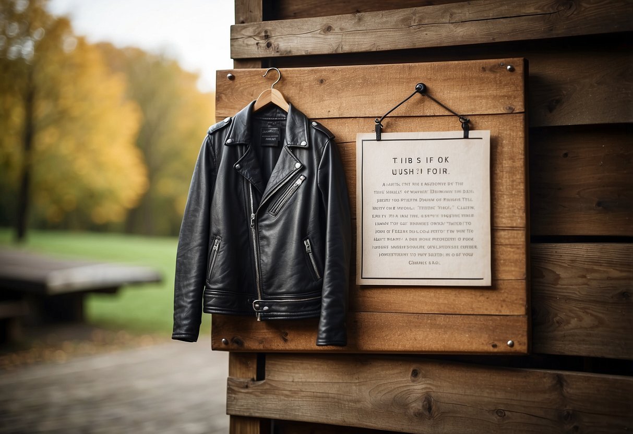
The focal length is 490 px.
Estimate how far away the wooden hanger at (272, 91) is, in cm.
191.9
